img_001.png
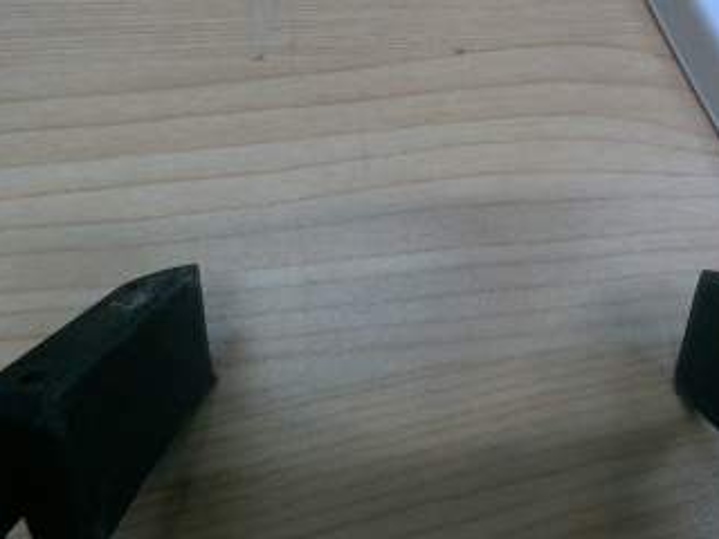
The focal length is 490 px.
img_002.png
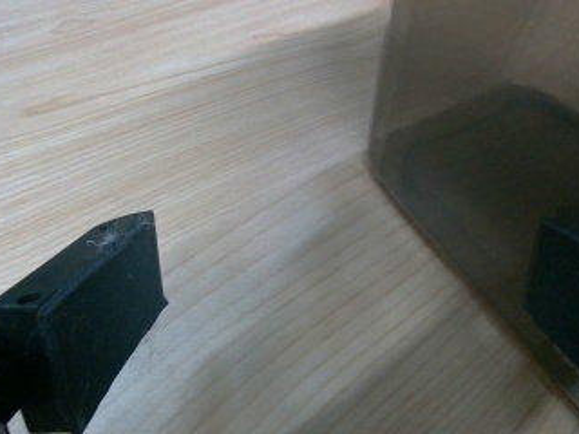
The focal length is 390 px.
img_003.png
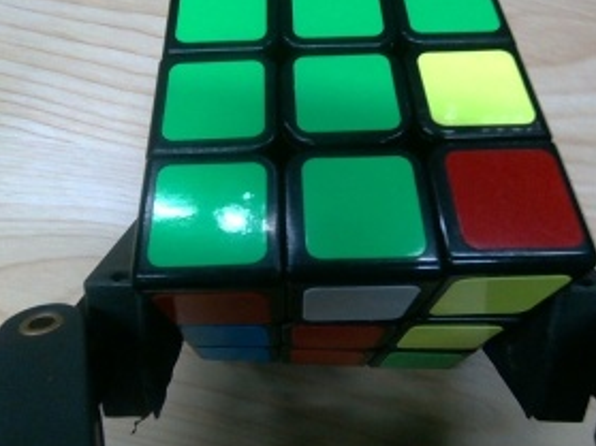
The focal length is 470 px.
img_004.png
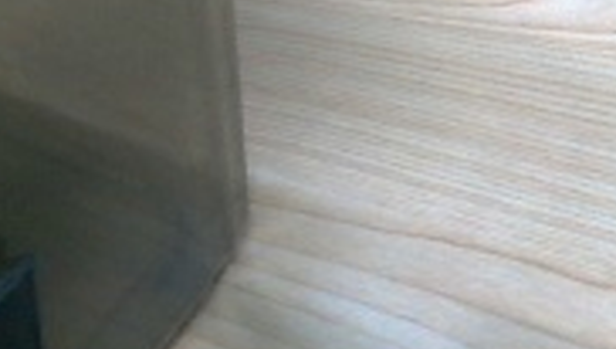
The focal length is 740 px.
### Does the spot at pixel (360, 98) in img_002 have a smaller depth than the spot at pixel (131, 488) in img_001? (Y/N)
N.

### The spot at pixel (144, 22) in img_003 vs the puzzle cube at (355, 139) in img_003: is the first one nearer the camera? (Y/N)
N.

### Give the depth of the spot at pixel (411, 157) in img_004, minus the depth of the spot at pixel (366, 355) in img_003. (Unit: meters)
0.100 m.

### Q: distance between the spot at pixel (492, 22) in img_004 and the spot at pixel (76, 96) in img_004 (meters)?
0.142 m.

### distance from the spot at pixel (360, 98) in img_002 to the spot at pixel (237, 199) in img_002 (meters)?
0.086 m.

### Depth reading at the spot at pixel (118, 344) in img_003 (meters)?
0.068 m.

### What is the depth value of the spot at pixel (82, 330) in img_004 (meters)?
0.114 m.

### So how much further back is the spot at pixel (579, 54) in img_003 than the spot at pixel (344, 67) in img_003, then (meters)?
0.091 m.

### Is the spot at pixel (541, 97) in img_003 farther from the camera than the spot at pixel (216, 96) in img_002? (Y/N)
N.

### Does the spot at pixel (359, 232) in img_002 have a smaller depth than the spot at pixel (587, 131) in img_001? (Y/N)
N.

